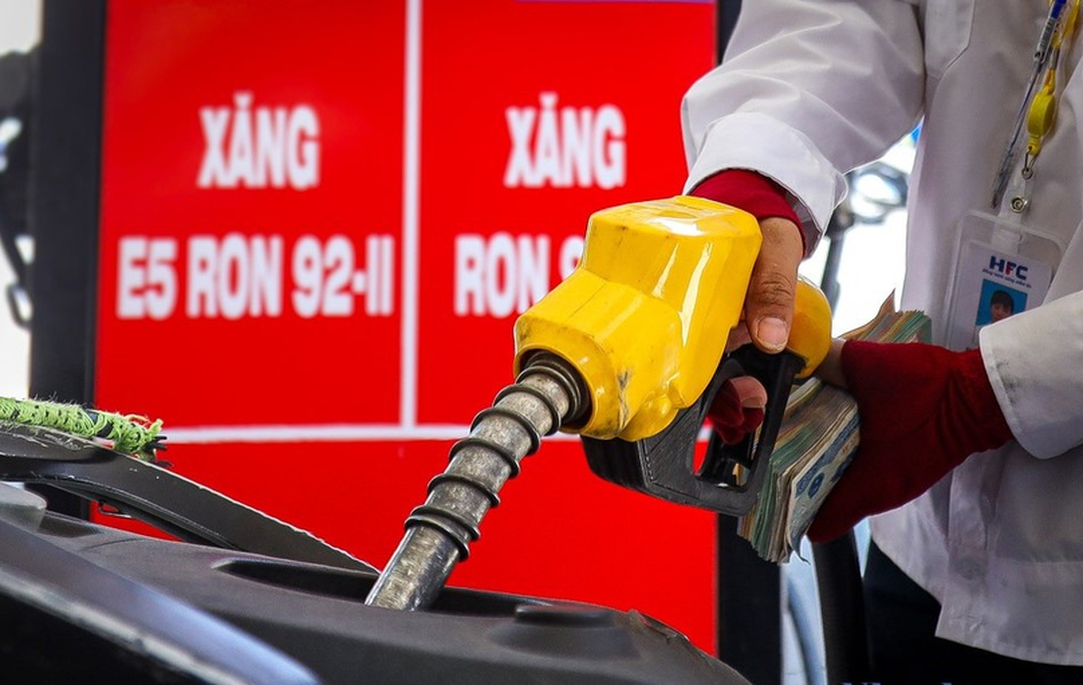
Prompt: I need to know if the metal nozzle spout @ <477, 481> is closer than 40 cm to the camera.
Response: nope

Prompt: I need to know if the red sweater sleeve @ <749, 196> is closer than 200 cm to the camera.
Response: yep

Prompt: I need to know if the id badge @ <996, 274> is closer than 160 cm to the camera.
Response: yep

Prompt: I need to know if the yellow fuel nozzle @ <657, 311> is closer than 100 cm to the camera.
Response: yep

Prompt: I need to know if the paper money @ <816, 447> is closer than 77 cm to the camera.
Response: nope

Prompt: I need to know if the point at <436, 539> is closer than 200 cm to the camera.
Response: yep

